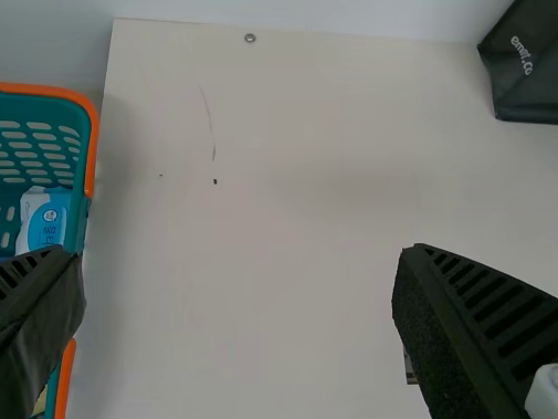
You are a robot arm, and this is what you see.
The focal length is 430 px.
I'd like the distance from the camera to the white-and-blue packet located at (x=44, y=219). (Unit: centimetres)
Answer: I'd say 51.1 centimetres.
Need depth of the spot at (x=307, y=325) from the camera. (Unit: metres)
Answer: Approximately 0.421 metres.
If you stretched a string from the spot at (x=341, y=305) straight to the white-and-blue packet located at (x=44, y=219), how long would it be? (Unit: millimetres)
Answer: Estimated: 365 millimetres.
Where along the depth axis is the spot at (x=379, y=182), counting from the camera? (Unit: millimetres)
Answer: That's 497 millimetres.
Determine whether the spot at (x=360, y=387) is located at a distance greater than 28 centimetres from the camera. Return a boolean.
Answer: true
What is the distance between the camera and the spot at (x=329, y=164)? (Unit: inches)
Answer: Looks like 19.5 inches.
